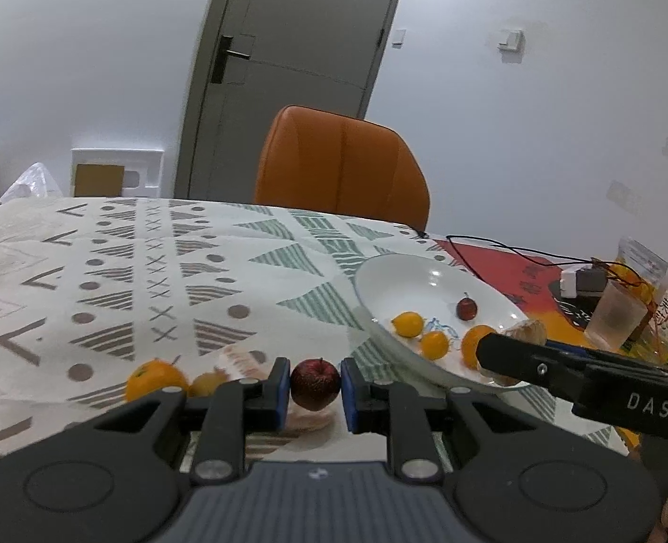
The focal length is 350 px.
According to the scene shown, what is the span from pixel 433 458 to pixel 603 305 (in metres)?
0.54

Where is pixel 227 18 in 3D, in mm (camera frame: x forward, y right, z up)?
(1216, -454, 1134)

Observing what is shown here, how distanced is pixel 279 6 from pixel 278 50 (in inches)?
9.04

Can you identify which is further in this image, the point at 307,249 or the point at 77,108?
the point at 77,108

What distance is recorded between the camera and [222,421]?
0.07m

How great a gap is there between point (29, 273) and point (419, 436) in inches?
13.37

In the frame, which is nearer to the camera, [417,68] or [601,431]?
[601,431]

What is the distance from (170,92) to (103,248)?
135.3 cm

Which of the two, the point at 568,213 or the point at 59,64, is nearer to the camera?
the point at 568,213

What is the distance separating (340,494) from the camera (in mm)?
52

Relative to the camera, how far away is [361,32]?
1476mm

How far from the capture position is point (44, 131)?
3.603ft

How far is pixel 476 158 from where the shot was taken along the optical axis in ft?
3.61

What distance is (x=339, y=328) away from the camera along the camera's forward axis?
304 mm

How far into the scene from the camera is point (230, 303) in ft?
0.93

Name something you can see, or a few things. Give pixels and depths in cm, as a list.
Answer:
- small red apple (315, 383): 12.9 cm

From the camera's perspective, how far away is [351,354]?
0.28 metres

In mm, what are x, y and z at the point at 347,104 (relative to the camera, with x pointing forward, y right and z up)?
(1658, 75, 850)
